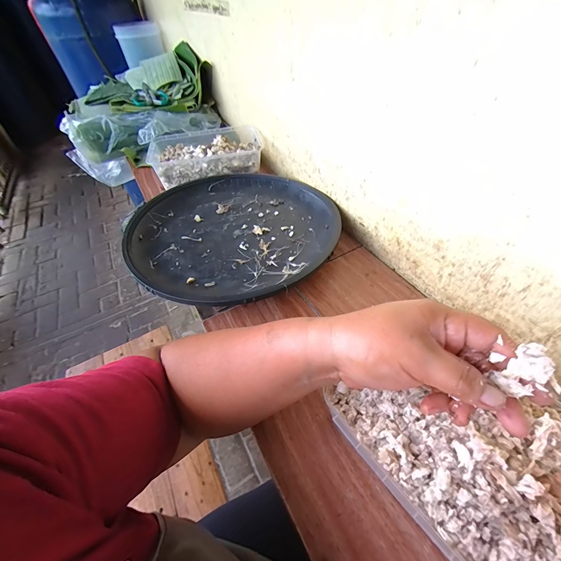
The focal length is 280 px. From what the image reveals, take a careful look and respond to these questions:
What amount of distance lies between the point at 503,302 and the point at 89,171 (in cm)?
119.2

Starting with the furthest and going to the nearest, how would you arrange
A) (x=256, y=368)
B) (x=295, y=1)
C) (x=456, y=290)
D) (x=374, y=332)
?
(x=295, y=1), (x=456, y=290), (x=256, y=368), (x=374, y=332)

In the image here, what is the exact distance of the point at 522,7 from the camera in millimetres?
221

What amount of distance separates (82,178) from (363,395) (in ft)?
9.355

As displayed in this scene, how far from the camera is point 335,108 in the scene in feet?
1.485

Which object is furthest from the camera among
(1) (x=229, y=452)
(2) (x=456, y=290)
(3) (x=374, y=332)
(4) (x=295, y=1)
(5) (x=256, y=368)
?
(1) (x=229, y=452)

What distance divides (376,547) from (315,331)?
20.2cm

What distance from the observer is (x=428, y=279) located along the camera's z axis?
1.369ft

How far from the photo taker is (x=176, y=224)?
0.546m

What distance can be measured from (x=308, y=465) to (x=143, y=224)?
0.470 m

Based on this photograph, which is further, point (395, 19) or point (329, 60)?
point (329, 60)

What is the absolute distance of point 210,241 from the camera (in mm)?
504

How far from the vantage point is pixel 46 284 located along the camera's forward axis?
165.8cm

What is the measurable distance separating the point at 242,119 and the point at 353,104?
447 mm

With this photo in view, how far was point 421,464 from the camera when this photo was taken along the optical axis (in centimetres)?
21.5

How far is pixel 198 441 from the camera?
331 mm

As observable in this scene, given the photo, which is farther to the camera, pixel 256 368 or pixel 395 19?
pixel 395 19

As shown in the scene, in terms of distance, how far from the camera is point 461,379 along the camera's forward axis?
0.176m

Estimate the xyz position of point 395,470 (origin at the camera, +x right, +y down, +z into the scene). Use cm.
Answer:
(8.9, 14.8, 21.8)

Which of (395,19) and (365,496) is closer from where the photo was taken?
(365,496)

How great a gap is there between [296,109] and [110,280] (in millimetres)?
1419

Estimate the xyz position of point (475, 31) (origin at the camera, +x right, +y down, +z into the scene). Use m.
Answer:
(0.174, -0.223, 0.252)

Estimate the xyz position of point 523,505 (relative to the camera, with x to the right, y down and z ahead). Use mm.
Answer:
(169, 157, 197)
